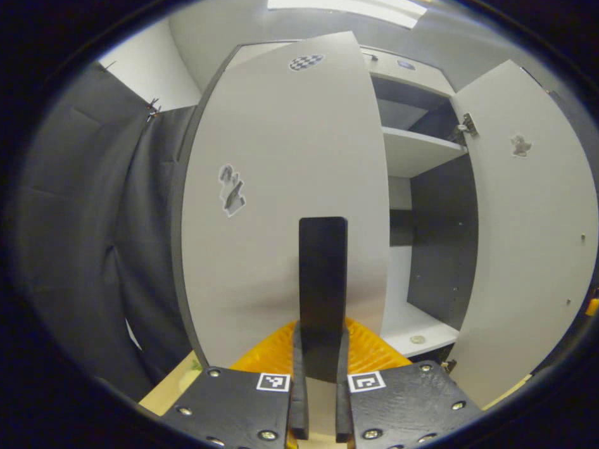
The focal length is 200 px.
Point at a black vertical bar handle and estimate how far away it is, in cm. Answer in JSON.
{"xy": [324, 231], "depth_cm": 11.8}
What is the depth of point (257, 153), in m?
0.19
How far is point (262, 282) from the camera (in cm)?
18.6
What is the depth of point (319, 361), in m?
0.11
